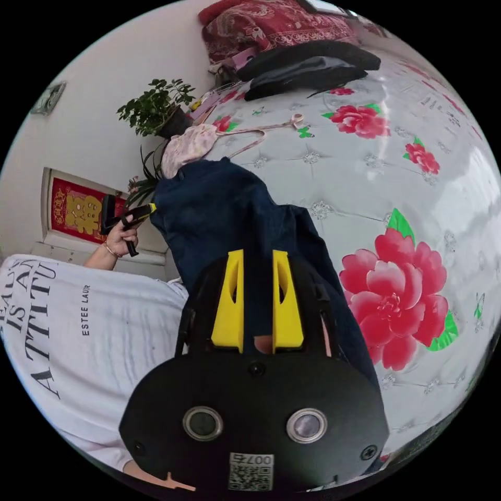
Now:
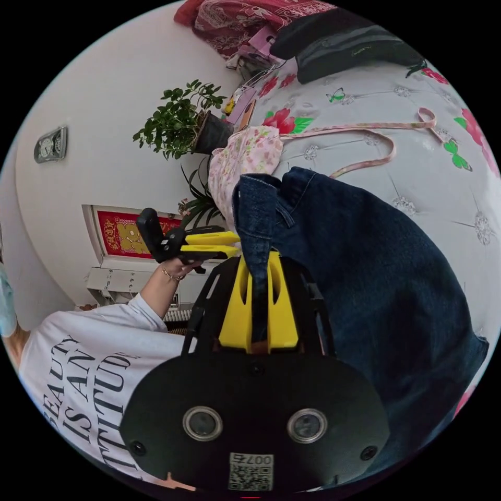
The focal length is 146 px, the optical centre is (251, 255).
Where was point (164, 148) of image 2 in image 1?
[137, 125]
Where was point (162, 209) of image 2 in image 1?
[112, 185]
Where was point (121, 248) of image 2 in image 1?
[65, 223]
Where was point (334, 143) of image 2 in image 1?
[241, 137]
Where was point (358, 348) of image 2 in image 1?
[232, 221]
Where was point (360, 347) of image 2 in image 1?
[233, 220]
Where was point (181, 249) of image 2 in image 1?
moved
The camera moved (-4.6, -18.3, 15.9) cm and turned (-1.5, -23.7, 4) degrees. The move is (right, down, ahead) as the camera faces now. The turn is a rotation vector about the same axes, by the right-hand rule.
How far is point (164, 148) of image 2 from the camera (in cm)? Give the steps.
Same point in image 1: (137, 125)
Lens distortion: too large to triangulate
Depth by eye ≈ 44.4 cm
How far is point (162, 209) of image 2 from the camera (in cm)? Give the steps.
Same point in image 1: (112, 185)
Lens distortion: too large to triangulate
Depth by eye ≈ 119.5 cm
